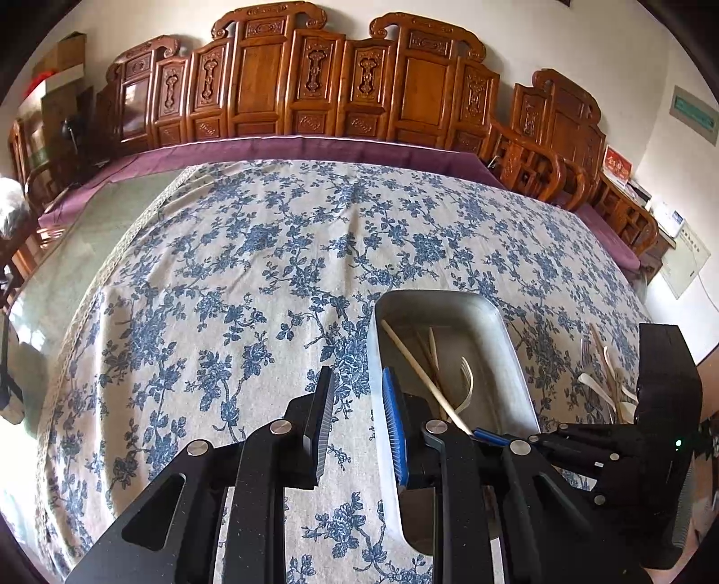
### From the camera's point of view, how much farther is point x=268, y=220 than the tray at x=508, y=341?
15.6 cm.

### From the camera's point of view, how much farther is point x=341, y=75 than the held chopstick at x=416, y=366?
60.6 cm.

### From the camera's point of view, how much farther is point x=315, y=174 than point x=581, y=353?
20.3 cm.

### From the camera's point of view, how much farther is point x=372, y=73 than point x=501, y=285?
50.5 cm.

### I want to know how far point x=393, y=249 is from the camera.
36.1 cm.

